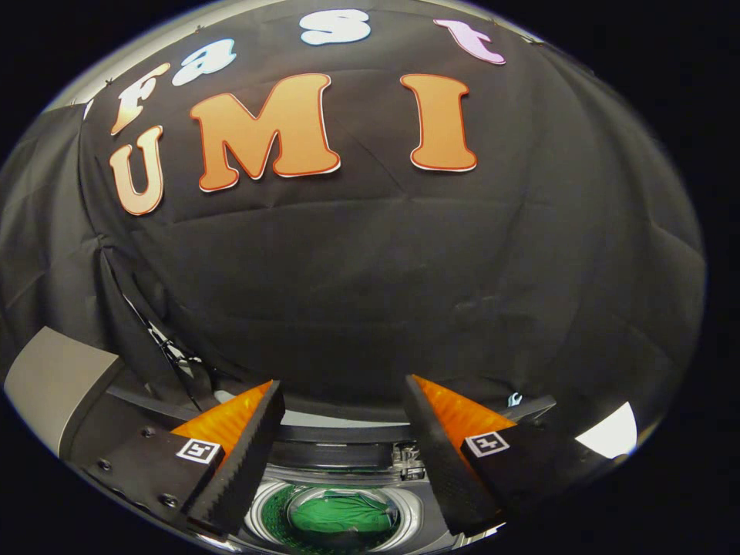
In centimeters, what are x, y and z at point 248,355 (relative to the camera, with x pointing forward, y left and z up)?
(84.9, 47.1, -35.7)

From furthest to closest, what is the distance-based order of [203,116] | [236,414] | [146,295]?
[146,295]
[203,116]
[236,414]

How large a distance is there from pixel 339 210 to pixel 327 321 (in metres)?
0.370

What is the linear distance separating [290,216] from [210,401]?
129.6 centimetres

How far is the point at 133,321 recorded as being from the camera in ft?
2.228

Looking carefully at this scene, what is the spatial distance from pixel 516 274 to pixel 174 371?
1476 millimetres

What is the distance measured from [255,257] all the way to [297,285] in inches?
5.86

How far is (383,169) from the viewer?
0.530 meters

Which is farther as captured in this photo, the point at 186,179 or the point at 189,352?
the point at 189,352

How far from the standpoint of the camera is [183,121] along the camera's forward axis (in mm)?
389

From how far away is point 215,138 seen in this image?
0.437 meters

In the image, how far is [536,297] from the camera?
2.172 feet

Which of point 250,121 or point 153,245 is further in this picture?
point 153,245

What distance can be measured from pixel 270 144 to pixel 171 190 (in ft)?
1.112

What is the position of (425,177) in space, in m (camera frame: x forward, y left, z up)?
(0.544, -0.140, 0.274)

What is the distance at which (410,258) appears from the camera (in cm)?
62.8

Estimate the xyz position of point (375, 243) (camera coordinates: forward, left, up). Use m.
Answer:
(0.609, -0.015, 0.097)

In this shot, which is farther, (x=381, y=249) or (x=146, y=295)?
(x=146, y=295)

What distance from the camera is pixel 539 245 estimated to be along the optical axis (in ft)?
1.982

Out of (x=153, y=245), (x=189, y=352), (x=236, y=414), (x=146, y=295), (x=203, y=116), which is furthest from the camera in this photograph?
(x=189, y=352)

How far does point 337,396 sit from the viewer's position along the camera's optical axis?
93.6cm

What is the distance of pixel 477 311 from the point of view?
27.41 inches

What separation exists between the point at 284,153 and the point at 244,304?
0.527 metres
